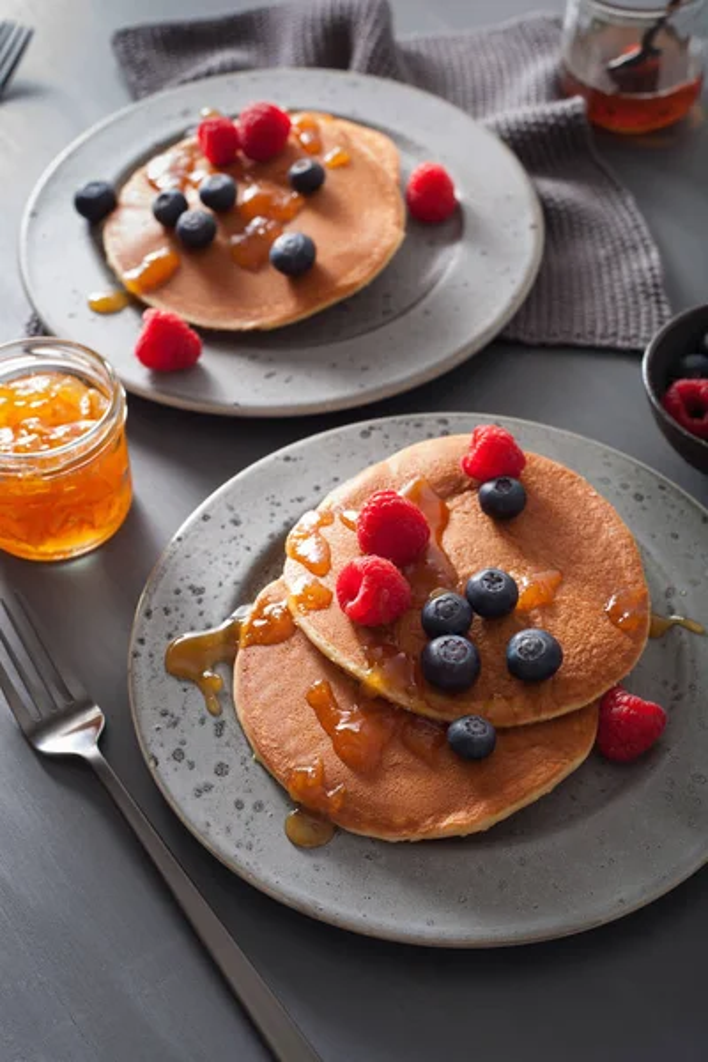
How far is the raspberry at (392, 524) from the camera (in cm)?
54.0
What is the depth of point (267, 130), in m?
0.706
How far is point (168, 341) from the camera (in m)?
0.629
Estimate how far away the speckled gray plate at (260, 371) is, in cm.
67.8
